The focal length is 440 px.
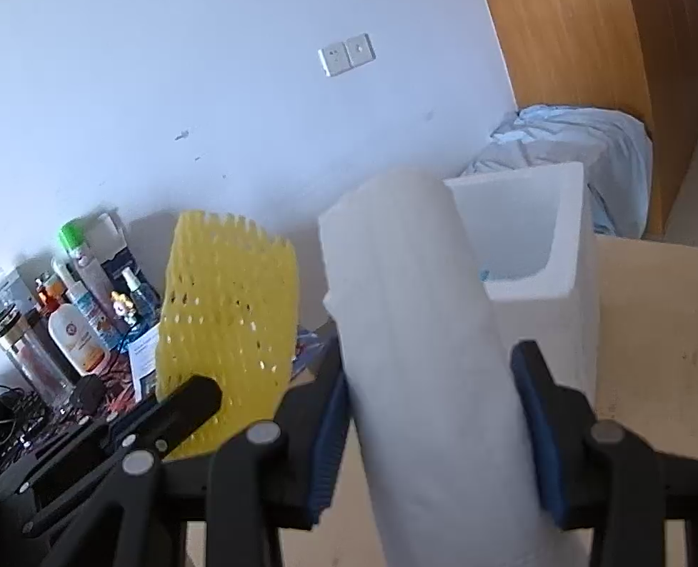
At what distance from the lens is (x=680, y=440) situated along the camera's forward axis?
241mm

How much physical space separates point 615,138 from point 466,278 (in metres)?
1.431

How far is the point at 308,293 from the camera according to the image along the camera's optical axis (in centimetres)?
121.3

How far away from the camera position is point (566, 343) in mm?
227

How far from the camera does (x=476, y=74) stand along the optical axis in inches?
56.19

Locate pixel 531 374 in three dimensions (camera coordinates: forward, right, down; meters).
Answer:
(0.090, 0.040, 0.021)

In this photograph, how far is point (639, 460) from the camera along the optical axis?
0.060 metres

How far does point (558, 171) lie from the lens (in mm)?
316

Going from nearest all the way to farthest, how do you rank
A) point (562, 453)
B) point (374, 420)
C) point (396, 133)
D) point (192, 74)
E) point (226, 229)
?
point (562, 453) < point (374, 420) < point (226, 229) < point (192, 74) < point (396, 133)

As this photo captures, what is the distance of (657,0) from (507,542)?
199.8cm

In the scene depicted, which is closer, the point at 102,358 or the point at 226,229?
the point at 226,229

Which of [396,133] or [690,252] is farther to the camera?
[396,133]

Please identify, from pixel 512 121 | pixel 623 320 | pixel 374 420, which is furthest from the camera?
pixel 512 121

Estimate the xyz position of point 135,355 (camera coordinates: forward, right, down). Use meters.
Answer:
(0.699, -0.379, 0.132)

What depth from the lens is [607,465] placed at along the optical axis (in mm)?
63

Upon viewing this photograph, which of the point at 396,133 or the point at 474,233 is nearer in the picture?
the point at 474,233

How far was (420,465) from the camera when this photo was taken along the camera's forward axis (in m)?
0.085

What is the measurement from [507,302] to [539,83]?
1604 millimetres

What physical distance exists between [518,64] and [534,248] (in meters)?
1.482

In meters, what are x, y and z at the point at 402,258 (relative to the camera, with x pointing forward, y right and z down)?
(0.104, 0.013, -0.006)

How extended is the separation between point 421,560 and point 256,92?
3.559 ft

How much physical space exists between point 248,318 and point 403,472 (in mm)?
123

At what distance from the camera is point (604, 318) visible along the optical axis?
376 millimetres
